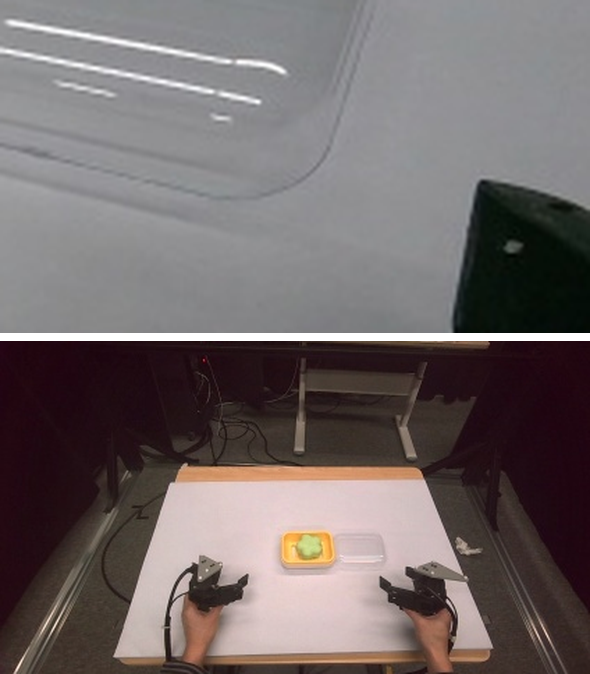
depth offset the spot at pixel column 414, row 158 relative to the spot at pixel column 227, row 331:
3.1 cm
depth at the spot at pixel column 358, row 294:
15.2 cm
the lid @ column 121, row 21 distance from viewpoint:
20.0 cm
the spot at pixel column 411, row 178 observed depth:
17.1 cm
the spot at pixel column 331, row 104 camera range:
18.4 cm
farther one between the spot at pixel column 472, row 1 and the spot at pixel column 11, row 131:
The spot at pixel column 472, row 1
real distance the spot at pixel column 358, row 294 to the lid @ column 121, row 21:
10.2 cm
